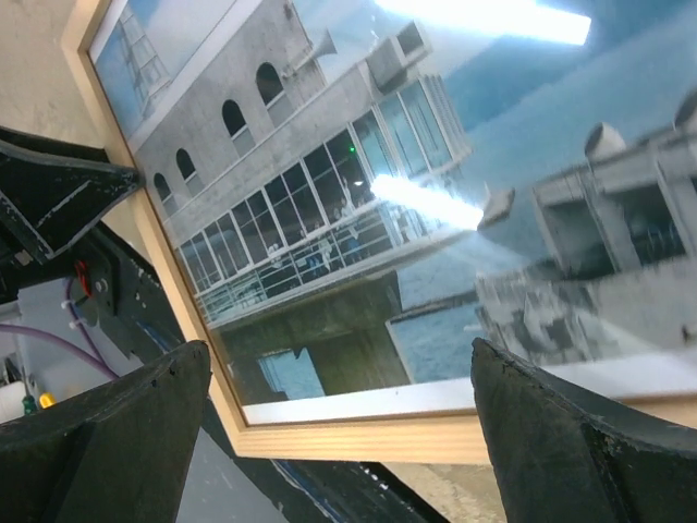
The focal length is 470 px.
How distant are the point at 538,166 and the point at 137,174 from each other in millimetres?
270

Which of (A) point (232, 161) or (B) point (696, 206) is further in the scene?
(A) point (232, 161)

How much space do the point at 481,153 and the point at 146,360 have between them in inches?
15.94

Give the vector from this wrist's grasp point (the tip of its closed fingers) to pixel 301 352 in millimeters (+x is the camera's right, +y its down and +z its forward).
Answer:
(-24, 25, 127)

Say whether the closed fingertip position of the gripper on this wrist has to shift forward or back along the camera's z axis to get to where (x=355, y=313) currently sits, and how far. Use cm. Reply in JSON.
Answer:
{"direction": "forward", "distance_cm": 9.2}

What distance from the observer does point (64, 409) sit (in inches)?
3.45

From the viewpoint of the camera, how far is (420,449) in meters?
0.228

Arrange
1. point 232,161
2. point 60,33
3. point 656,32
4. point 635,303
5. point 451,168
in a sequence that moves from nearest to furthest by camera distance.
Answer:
point 656,32
point 635,303
point 451,168
point 232,161
point 60,33

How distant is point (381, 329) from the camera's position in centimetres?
23.2

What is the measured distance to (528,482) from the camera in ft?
0.331

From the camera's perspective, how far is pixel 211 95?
0.266 metres

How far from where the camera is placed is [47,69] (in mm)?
426

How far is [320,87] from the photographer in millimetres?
217

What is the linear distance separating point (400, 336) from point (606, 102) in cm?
12.8

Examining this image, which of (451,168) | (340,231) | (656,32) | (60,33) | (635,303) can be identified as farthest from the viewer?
(60,33)

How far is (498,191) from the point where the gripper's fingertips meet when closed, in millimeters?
85

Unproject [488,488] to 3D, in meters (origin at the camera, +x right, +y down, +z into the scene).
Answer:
(0.068, 0.110, 0.227)

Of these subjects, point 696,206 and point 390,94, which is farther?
point 390,94

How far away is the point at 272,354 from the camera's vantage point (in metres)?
0.293

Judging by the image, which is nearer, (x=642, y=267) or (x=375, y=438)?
(x=642, y=267)

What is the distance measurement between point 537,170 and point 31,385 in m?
0.960

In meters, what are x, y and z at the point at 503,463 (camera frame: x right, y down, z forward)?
(0.039, 0.050, 0.116)

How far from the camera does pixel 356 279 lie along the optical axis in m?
0.234

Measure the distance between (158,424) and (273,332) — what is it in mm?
182

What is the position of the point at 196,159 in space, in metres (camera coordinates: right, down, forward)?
(-0.094, -0.063, 0.293)

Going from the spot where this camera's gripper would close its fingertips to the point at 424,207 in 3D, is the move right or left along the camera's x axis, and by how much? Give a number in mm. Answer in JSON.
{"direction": "right", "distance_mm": 35}

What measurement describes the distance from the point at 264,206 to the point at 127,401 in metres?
0.183
